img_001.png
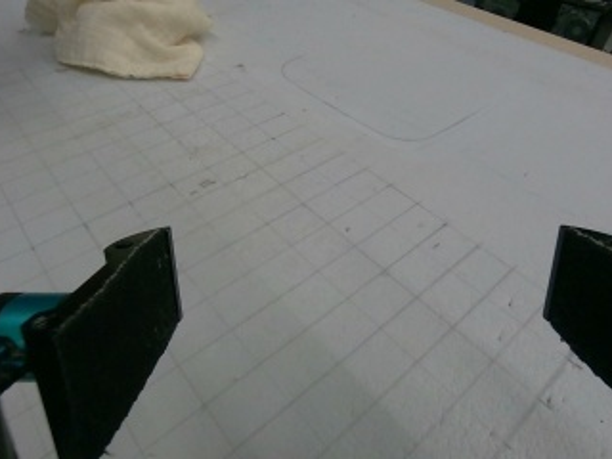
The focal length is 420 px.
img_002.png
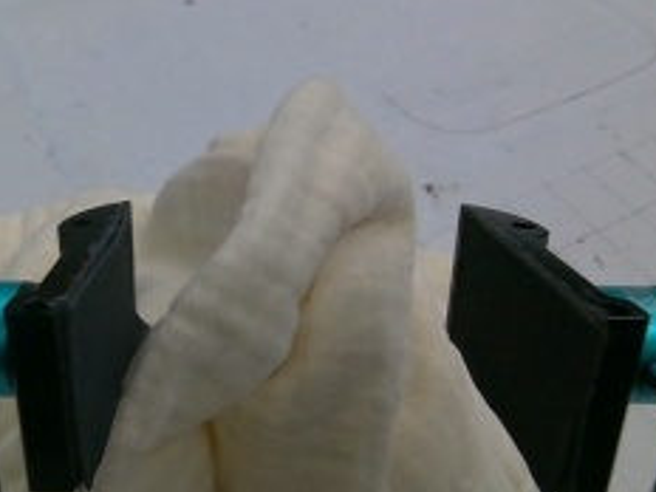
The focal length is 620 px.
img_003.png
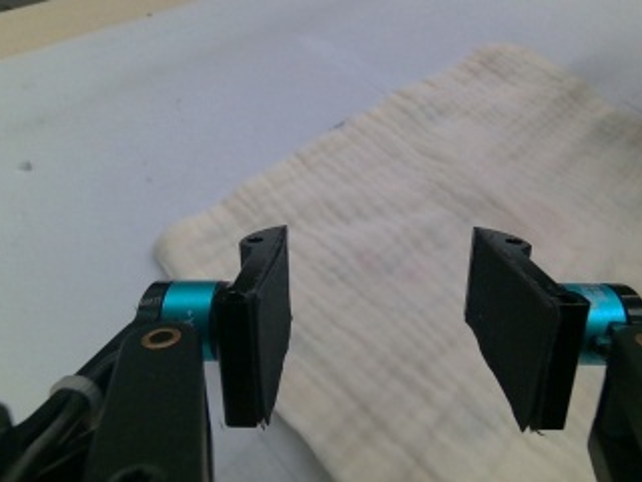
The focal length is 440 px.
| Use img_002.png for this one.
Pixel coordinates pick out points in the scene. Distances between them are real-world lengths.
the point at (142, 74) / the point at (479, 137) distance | 140 millimeters |
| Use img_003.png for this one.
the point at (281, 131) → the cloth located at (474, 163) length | 109 millimeters |
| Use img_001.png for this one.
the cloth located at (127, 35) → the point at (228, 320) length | 255 millimeters |
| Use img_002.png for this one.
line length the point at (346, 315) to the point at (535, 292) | 36 millimeters |
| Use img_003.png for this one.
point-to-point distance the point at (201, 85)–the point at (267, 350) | 221 millimeters |
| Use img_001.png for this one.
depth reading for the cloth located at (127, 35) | 316 millimeters |
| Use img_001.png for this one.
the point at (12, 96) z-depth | 295 millimeters |
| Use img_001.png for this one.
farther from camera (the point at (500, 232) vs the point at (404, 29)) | The point at (404, 29) |
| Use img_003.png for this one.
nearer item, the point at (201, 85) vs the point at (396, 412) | The point at (396, 412) |
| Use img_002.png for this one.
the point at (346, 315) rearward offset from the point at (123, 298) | 27 millimeters |
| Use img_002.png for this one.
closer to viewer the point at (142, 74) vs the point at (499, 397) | The point at (499, 397) |
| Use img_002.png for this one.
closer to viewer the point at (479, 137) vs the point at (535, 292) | The point at (535, 292) |
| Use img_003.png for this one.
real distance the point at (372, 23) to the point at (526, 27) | 129 millimeters |
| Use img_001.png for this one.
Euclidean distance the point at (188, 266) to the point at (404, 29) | 323 millimeters |
